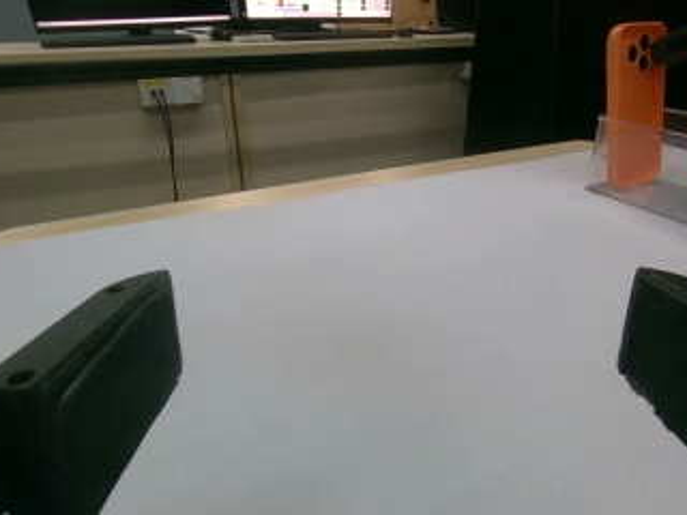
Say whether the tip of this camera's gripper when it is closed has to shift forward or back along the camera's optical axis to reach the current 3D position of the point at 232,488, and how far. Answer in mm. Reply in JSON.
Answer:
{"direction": "forward", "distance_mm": 72}

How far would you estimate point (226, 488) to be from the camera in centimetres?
18.5

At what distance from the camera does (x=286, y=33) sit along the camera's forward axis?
1678 millimetres

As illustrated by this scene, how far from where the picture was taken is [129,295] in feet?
0.264

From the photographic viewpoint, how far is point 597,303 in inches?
11.49

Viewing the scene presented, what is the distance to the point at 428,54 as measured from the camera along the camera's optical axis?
5.338 feet

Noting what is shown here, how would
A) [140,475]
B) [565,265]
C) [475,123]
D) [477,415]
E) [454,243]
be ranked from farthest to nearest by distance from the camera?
[475,123], [454,243], [565,265], [477,415], [140,475]

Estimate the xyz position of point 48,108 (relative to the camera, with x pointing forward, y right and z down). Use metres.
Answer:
(1.227, -0.771, -0.390)

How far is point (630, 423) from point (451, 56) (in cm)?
167.4

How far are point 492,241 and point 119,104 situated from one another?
1252mm

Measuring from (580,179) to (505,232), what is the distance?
0.179 metres

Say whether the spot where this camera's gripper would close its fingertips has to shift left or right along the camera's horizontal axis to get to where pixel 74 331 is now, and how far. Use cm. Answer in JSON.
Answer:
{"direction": "left", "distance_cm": 5.1}

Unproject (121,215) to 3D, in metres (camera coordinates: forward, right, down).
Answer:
(0.478, -0.226, -0.043)

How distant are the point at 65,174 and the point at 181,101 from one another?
0.380m

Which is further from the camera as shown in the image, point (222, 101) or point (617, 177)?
point (222, 101)

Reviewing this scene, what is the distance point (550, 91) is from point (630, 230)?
3.990ft

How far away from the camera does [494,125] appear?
1.505 meters

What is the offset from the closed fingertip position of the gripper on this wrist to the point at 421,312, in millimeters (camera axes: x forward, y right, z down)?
(174, 37, 26)

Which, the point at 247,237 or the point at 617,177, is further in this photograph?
the point at 617,177

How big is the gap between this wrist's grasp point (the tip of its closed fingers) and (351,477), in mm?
110

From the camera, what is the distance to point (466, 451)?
197mm

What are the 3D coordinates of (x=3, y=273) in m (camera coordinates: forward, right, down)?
(0.338, -0.245, 0.012)

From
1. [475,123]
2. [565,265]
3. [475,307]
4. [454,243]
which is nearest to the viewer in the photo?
[475,307]

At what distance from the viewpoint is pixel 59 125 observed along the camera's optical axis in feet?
4.117

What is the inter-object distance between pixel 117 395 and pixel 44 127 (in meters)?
1.442

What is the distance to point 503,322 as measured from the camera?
0.904 ft

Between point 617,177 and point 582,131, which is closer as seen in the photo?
point 617,177
